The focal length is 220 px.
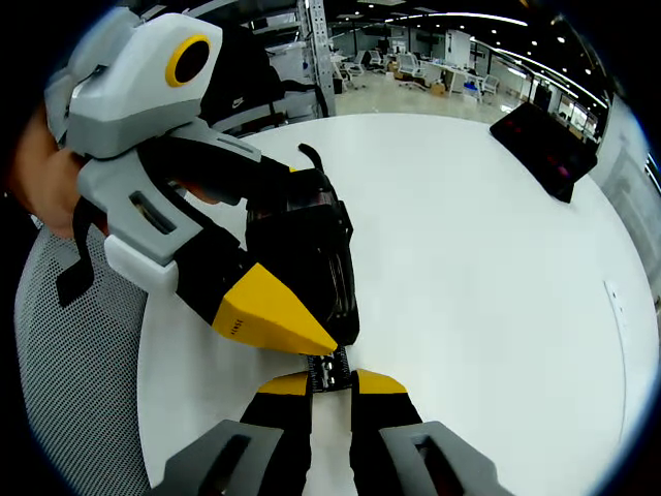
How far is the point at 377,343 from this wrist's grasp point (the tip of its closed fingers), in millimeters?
29

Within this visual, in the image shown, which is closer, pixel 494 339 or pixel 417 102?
pixel 494 339

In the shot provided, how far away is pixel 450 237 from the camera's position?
17.4cm

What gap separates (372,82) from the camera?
2.925 metres

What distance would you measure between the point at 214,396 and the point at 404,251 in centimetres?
18.9

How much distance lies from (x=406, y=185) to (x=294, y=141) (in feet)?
0.690

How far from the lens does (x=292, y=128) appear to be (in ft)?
1.171

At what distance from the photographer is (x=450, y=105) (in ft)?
7.304

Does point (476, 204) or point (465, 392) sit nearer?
point (465, 392)

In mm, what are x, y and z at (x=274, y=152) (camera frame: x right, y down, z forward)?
(-93, -174, 304)

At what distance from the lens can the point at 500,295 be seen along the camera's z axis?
13.9cm

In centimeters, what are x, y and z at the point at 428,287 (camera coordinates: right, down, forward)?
(7.2, 1.9, 15.4)

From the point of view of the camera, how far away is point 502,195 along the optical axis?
0.660 ft

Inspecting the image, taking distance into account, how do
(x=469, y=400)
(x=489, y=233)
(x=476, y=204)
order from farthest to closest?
(x=476, y=204) → (x=489, y=233) → (x=469, y=400)

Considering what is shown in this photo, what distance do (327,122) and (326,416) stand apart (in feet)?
1.437

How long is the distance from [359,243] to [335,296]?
0.090 metres

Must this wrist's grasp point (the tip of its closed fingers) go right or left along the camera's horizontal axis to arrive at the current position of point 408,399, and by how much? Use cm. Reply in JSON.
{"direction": "right", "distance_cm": 2.7}

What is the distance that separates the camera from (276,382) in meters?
0.087

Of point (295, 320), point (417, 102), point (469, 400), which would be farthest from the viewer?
point (417, 102)

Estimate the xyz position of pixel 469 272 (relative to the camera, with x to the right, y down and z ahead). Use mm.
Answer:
(111, 8, 154)

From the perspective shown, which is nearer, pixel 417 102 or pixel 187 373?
pixel 187 373

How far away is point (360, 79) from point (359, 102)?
63.34 inches

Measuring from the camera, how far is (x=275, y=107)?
0.743 m

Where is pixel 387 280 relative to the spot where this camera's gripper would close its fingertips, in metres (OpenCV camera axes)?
(0.037, -0.048, 0.037)

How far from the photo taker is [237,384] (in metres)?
0.128

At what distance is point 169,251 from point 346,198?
18.6 centimetres

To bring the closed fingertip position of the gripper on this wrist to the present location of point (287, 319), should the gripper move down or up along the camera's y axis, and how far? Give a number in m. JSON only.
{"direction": "up", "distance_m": 0.041}
